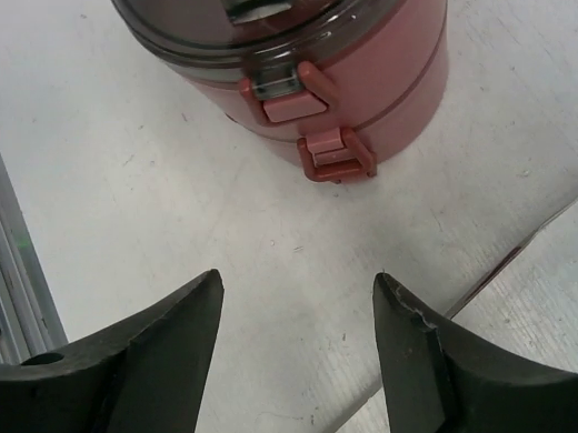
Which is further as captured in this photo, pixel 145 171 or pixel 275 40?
pixel 145 171

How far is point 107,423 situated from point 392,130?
0.217 m

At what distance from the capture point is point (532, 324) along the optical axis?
24.1 cm

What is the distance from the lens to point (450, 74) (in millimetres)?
284

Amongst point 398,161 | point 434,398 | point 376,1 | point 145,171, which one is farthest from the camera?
point 145,171

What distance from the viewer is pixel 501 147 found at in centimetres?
26.4

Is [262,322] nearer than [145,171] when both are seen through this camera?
Yes

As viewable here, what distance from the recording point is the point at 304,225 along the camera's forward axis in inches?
11.87

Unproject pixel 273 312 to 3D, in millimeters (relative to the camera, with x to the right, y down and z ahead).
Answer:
(-10, 66, 298)

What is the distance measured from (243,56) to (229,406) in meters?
0.234

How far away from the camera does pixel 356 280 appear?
0.282m

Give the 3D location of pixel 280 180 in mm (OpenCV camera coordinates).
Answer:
(-6, -26, 314)

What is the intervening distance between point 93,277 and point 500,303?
303 mm

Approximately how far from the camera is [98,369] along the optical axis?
7.1 centimetres

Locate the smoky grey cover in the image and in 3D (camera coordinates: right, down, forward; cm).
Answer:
[159, 17], at (-5.1, -7.9, 17.8)

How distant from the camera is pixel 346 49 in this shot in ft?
0.541

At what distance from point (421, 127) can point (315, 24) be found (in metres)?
0.142

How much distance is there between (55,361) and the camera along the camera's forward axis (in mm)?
75
